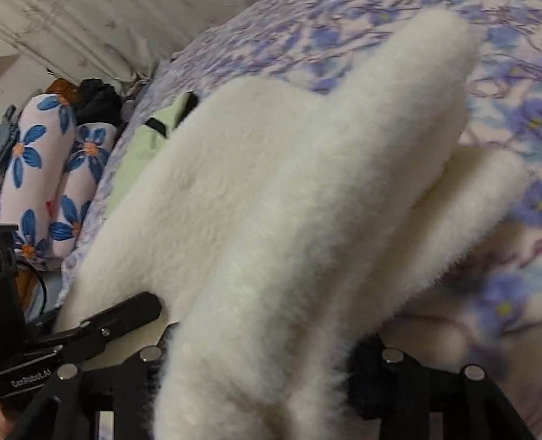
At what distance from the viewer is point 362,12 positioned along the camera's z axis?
38.0 cm

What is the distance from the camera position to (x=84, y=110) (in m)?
1.020

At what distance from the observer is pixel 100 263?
16.8 cm

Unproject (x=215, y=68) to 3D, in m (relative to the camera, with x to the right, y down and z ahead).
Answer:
(-0.139, -0.379, 0.650)

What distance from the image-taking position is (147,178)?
17.8 cm

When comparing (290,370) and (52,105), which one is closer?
(290,370)

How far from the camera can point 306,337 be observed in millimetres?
83

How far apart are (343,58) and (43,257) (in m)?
1.013

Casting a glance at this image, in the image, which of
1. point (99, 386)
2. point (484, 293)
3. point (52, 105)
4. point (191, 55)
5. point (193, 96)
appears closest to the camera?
point (99, 386)

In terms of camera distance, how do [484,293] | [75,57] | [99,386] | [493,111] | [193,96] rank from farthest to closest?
[75,57]
[193,96]
[493,111]
[484,293]
[99,386]

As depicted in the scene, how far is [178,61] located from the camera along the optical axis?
3.448 ft

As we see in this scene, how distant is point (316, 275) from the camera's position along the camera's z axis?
8.6 cm

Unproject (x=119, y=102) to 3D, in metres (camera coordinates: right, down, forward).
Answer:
(-0.714, -0.559, 1.161)

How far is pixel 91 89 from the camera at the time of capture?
106.0 cm

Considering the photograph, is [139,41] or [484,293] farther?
[139,41]

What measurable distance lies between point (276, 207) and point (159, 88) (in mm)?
1125

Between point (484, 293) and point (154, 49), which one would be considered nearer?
point (484, 293)

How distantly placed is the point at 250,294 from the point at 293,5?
2.453 feet

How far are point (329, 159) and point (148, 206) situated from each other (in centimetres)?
12.6

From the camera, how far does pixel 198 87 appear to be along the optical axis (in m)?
0.656

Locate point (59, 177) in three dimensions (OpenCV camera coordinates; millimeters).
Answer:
(-749, -153, 821)

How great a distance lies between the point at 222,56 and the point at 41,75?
1462 millimetres

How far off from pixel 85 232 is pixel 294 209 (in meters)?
0.903
